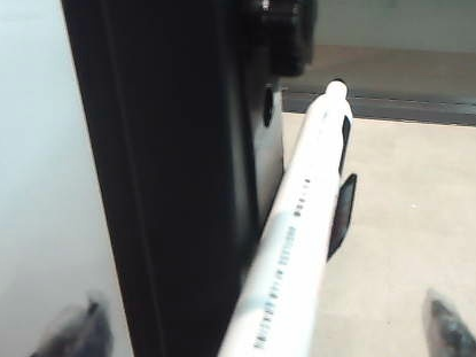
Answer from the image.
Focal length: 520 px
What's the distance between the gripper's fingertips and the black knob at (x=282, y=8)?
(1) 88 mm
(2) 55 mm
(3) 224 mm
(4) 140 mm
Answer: 2
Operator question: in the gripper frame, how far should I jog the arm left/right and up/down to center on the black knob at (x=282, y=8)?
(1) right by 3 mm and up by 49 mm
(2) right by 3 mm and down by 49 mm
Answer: 1
